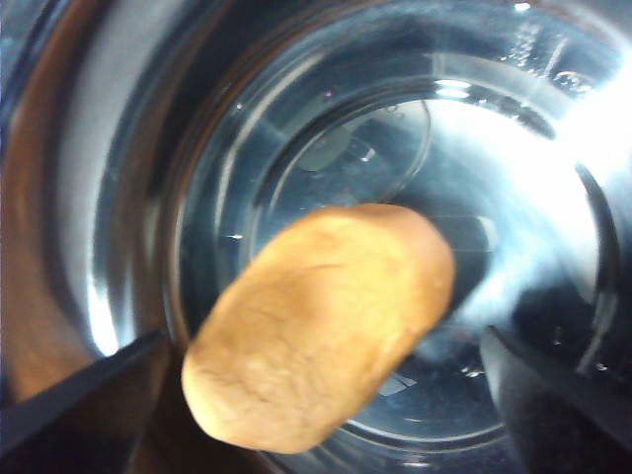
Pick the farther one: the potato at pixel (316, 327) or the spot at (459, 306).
The spot at (459, 306).
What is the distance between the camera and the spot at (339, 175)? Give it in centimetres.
About 16.5 cm.
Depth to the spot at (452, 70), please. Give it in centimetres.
About 14.5 cm.
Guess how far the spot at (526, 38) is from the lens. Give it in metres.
About 0.128 m.
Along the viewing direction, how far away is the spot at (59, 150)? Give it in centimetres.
About 14.0 cm.
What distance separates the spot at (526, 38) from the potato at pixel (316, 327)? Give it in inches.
About 4.0 in.
